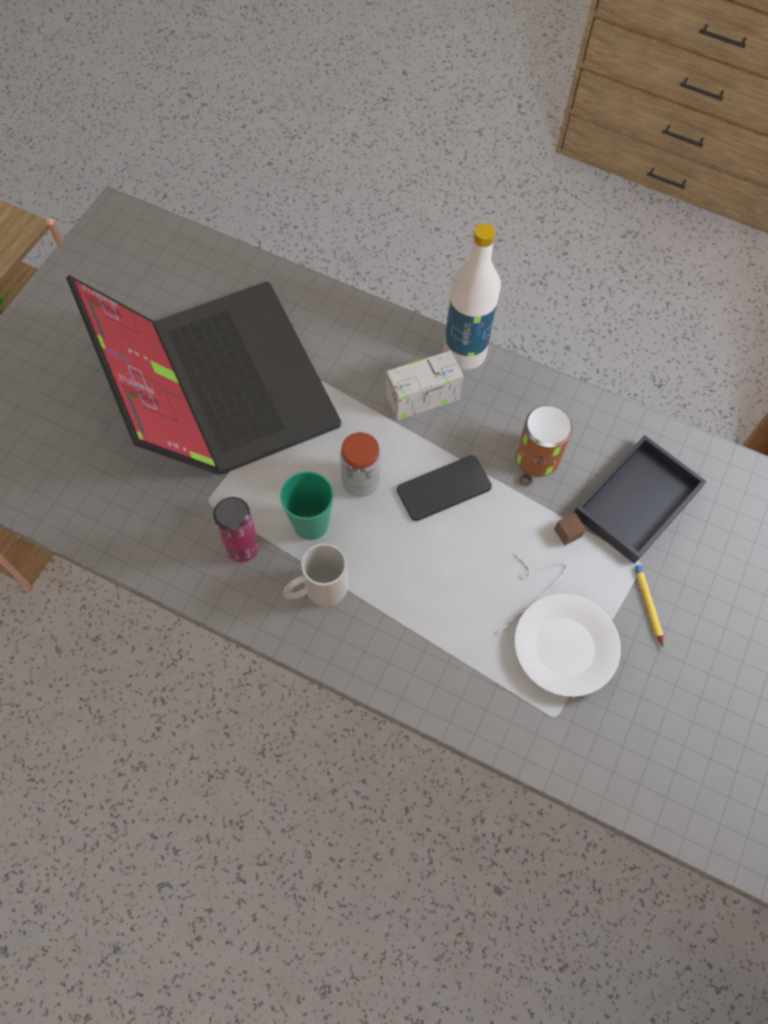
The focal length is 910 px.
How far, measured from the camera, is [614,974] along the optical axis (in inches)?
78.86

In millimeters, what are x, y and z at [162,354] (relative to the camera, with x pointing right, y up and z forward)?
(-374, 266, 1545)

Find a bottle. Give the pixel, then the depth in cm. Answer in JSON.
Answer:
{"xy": [473, 302], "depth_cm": 141.3}

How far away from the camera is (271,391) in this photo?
60.63 inches

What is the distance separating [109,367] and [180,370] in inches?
8.22

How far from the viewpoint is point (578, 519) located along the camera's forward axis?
1428mm

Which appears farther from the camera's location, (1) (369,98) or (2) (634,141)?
(1) (369,98)

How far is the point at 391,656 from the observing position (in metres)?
1.37

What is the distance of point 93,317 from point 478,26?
247.4 cm

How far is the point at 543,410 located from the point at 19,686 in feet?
5.01

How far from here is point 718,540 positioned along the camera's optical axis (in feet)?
4.77

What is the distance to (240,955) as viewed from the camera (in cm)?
200.7

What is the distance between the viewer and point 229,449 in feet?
4.89

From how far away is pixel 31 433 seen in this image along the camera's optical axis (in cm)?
151.4

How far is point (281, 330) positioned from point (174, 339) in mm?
185

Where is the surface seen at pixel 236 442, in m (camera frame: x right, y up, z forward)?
(-0.242, 0.114, 1.497)

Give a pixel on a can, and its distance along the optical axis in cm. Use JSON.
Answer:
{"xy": [543, 440], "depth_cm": 139.8}

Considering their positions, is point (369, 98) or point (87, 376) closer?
point (87, 376)

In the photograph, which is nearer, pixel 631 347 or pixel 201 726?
pixel 201 726
